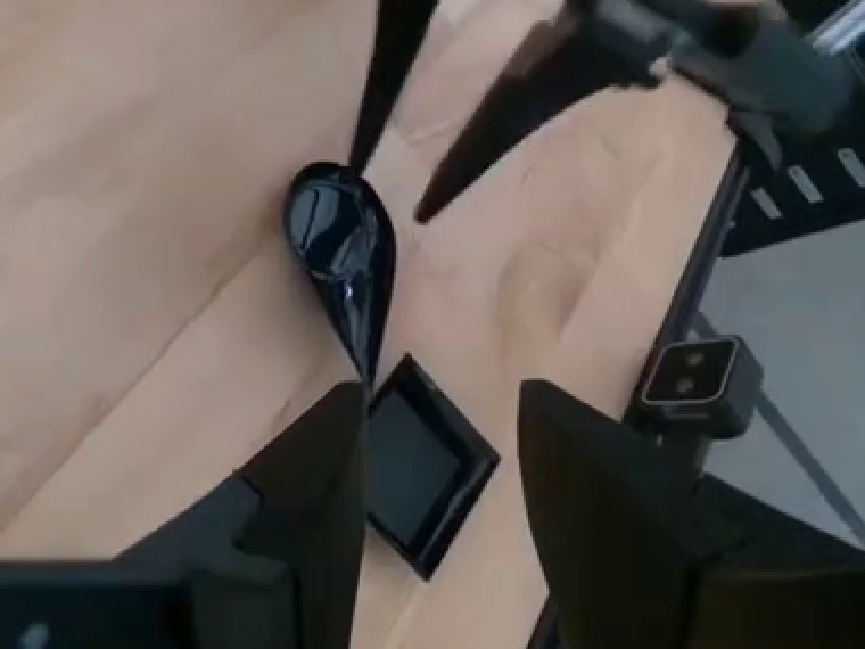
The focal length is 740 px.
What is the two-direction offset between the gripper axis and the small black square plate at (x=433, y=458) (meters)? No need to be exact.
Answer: 0.01 m right / 0.11 m down
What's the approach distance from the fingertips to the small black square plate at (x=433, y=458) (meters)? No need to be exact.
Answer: 0.16 m
